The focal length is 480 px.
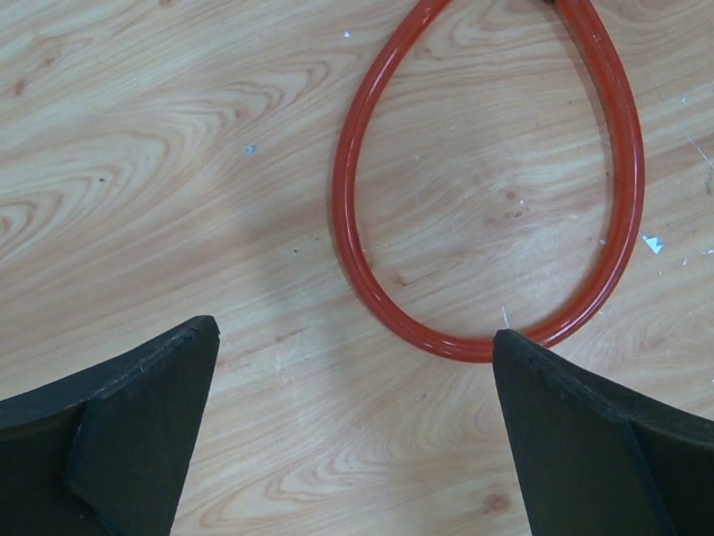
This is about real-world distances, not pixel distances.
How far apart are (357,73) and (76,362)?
9.12 inches

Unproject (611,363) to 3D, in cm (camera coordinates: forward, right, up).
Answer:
(27.4, 14.6, -5.4)

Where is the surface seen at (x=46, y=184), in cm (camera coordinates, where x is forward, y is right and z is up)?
(27.3, -17.8, 4.8)

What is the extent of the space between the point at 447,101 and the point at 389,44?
1.72 inches

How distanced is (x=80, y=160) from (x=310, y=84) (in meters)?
0.138

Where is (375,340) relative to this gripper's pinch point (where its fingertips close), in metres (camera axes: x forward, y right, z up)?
(0.126, 0.012, -0.021)

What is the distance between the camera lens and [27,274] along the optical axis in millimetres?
276

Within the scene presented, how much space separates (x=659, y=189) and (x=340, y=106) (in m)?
0.184

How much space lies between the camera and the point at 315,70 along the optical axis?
26.8 cm

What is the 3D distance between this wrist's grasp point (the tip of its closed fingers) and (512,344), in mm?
47

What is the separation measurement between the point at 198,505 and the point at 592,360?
24.5 cm

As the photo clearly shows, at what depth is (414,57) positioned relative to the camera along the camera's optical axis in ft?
0.877

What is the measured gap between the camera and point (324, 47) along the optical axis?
10.54 inches

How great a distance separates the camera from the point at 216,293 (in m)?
0.275

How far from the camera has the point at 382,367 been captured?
10.85 inches

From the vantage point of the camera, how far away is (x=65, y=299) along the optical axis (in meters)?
0.276

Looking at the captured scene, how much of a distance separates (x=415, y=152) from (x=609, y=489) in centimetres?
21.6

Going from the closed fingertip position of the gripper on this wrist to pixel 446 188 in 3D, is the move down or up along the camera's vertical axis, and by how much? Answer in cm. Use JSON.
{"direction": "up", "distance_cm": 6.5}

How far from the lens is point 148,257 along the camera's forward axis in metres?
0.275

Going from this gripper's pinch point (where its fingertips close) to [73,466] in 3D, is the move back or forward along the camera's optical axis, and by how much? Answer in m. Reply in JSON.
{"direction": "back", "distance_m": 0.074}

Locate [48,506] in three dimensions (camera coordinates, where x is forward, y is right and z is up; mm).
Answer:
(70, -46, -35)

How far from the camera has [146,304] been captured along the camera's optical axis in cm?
27.6
